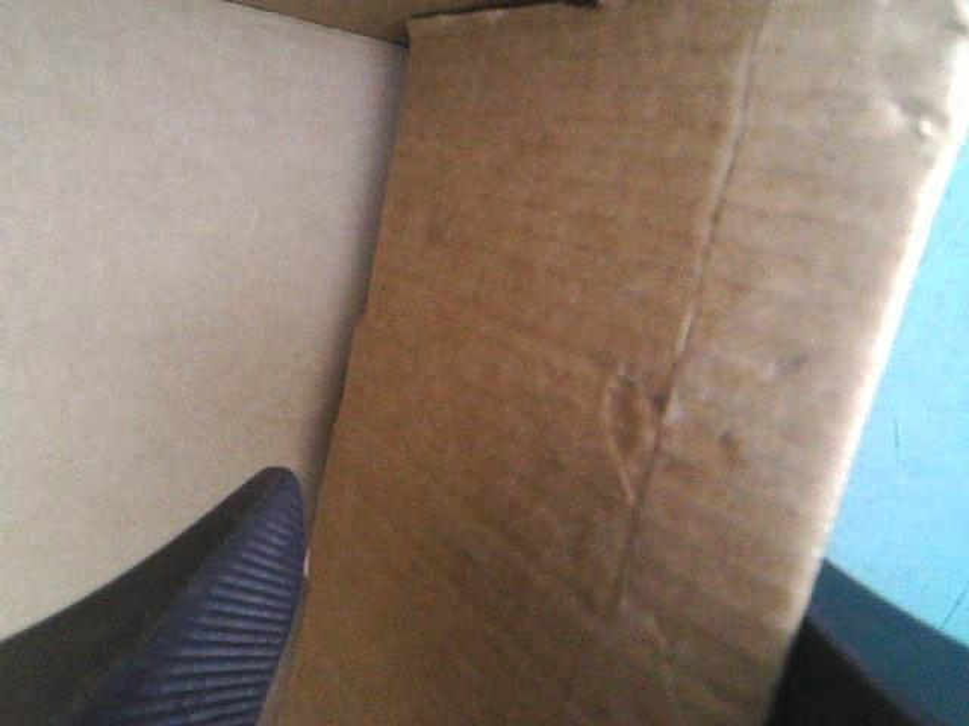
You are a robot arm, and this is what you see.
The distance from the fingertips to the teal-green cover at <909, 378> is 5.4 inches.
